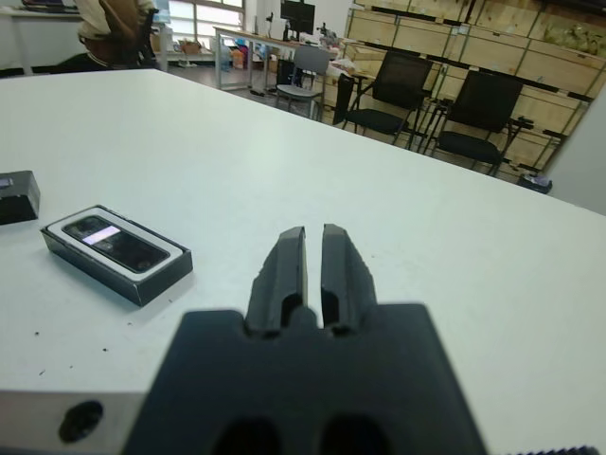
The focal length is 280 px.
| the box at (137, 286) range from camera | 0.187m. |
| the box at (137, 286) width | 0.055m. |
